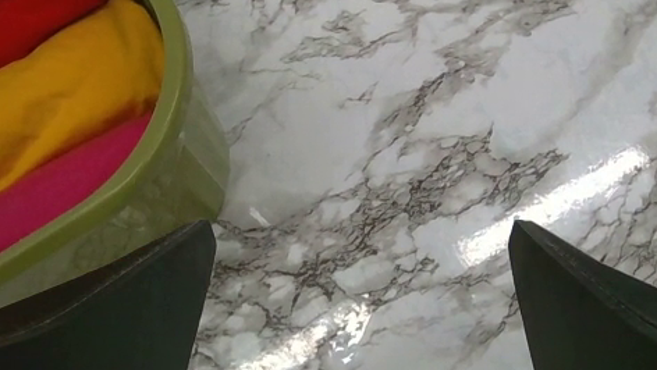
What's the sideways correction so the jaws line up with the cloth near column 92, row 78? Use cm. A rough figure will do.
left 15
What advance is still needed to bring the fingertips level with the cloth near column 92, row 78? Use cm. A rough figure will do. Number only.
15
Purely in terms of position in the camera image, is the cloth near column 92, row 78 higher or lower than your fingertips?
higher
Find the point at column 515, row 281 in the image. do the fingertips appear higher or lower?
higher
